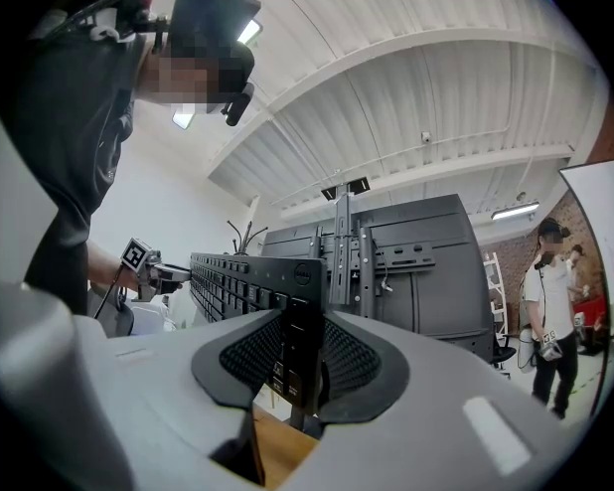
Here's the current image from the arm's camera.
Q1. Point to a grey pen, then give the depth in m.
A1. I don't see any grey pen in this image.

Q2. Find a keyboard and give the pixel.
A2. x=250, y=281

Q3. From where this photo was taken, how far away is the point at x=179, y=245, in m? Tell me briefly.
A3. Looks like 1.50 m.

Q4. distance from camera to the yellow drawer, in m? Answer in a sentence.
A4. I don't see any yellow drawer in this image.

